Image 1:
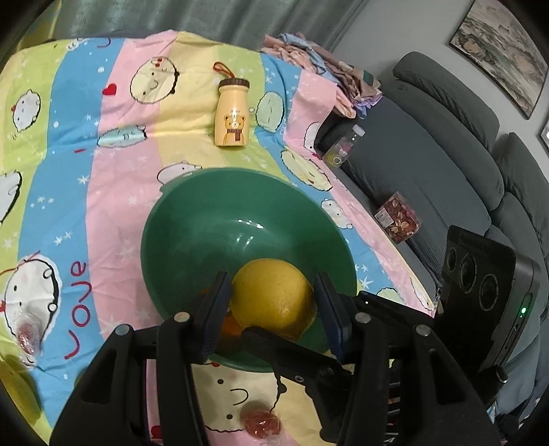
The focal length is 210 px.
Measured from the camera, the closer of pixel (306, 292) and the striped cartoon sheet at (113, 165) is pixel (306, 292).
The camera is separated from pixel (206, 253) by 23 centimeters.
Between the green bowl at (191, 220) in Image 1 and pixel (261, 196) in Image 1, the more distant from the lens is pixel (261, 196) in Image 1.
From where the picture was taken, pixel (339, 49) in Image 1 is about 91 centimeters away.
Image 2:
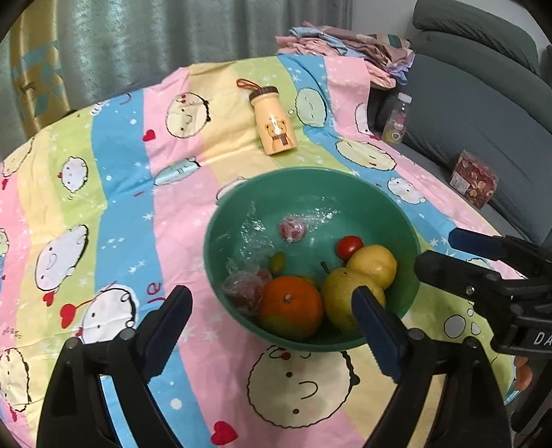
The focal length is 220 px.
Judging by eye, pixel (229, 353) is 19 centimeters from the camera.
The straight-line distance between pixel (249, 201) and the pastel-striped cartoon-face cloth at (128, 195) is 30 centimeters.
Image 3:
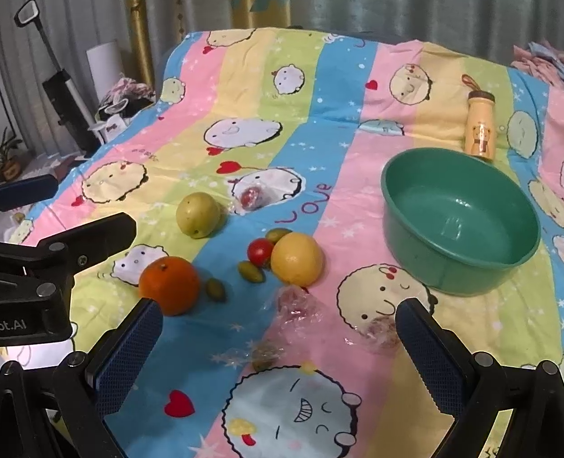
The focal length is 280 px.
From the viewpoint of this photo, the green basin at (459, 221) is 33 centimeters away.
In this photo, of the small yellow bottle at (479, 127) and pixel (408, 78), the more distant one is pixel (408, 78).
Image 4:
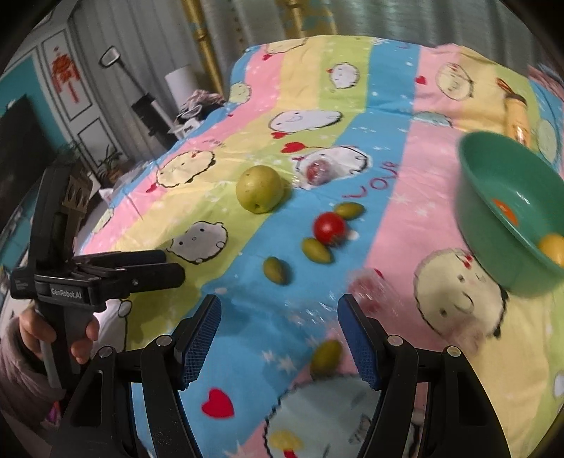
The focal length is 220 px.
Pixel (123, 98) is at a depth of 120 centimeters.
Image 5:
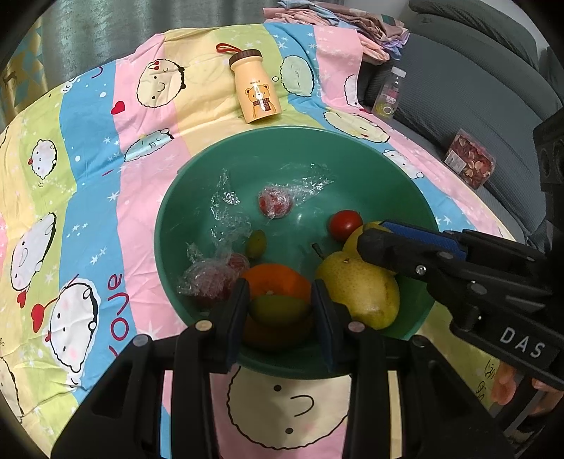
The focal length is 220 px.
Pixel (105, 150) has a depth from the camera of 28 centimeters.
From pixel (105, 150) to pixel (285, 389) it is 45 centimeters.
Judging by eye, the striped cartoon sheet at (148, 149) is 32 centimeters from the camera.
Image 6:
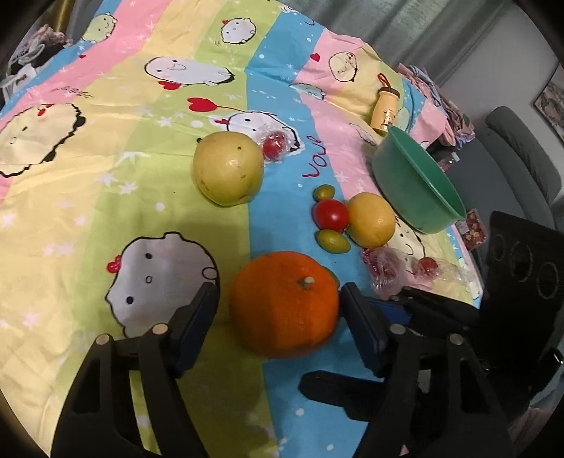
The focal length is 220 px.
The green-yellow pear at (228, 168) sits 14 centimeters from the camera.
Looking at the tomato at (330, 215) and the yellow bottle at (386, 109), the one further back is the yellow bottle.
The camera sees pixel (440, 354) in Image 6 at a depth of 6 centimeters.
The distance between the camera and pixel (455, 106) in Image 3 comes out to 46 centimeters.
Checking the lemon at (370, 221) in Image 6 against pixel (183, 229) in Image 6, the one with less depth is pixel (183, 229) in Image 6.
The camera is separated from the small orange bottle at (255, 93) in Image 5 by 31 centimeters.
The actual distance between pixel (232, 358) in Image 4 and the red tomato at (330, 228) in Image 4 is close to 14 centimeters.
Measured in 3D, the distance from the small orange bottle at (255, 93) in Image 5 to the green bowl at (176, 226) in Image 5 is 29 centimeters.
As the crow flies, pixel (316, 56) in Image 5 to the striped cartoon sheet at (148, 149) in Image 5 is 43 centimeters.
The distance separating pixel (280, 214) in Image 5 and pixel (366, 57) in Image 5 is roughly 55 centimeters.
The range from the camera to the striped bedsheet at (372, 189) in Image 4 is 24 centimeters.
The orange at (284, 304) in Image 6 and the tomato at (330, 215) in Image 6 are 11 centimeters apart.
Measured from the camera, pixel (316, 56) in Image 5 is 39 centimeters away.
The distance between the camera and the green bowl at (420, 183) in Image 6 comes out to 24 centimeters.
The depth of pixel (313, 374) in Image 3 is 21 centimeters.
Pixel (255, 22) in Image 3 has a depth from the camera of 83 centimeters.
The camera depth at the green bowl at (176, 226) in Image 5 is 14 centimeters.
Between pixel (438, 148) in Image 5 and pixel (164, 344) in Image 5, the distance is 67 centimeters.
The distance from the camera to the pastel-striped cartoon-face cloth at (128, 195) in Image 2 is 38 centimeters.
